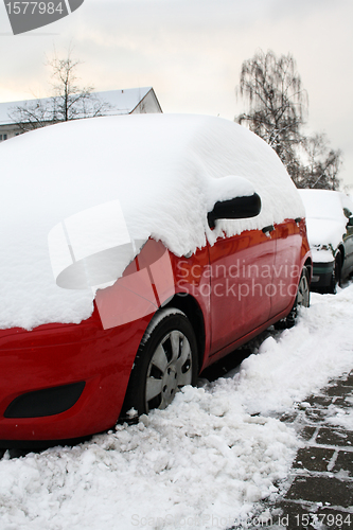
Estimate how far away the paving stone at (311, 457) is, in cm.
207.6
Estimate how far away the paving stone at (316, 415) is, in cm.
253.3
